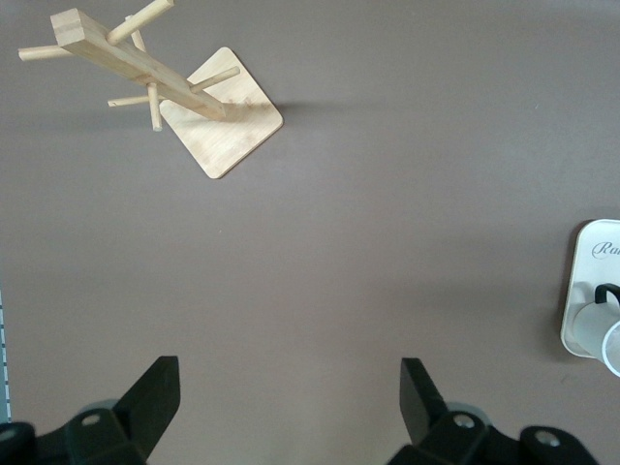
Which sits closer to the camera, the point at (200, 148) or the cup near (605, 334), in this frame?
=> the cup near (605, 334)
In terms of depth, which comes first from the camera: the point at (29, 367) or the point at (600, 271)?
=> the point at (600, 271)
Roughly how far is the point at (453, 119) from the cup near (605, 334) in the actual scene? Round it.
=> 37 centimetres
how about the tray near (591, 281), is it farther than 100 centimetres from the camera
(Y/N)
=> N
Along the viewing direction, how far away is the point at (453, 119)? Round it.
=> 59 centimetres
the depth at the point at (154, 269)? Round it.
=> 68 centimetres
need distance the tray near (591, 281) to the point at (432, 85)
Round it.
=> 40 centimetres
